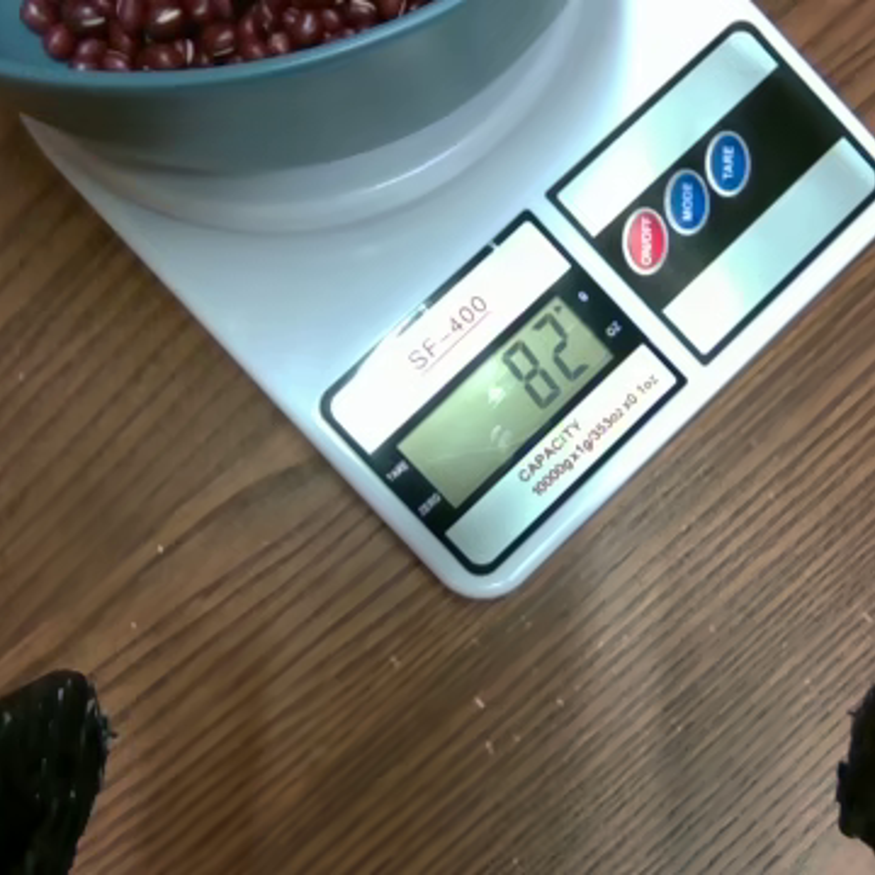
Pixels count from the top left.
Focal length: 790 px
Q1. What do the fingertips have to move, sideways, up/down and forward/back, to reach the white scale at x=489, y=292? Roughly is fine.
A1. 0.00 metres right, then 0.02 metres up, then 0.11 metres forward

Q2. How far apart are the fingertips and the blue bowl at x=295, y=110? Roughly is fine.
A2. 0.09 metres

